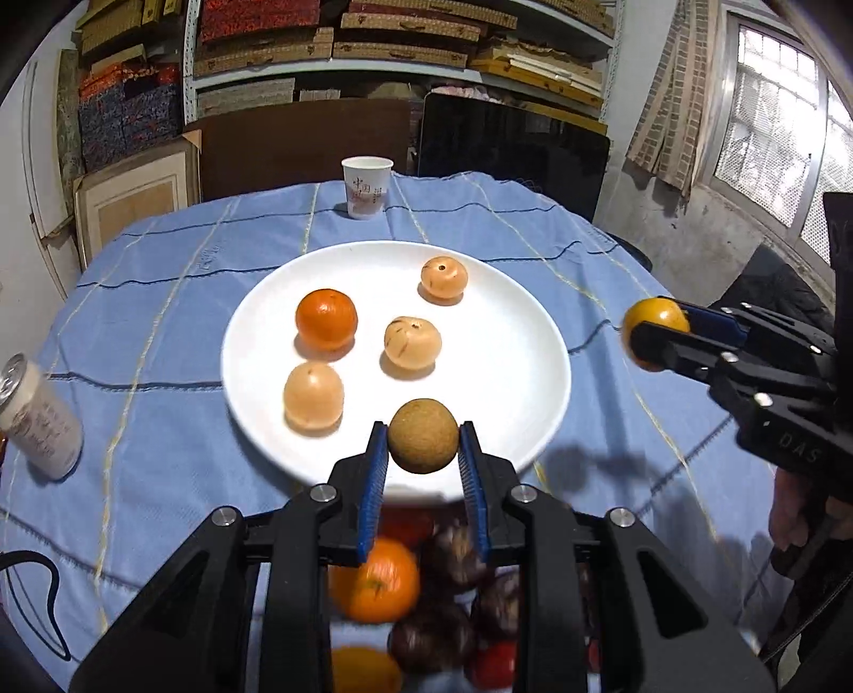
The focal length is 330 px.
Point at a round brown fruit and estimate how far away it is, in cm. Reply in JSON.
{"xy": [423, 436], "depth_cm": 10.9}
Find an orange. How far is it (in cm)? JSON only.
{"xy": [327, 319], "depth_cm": 22.0}
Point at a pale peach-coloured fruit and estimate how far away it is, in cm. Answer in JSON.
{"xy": [313, 395], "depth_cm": 18.0}
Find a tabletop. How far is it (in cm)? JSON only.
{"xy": [613, 267], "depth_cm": 42.5}
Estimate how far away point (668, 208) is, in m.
1.104
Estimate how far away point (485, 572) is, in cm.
13.7
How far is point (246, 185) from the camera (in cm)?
100.3
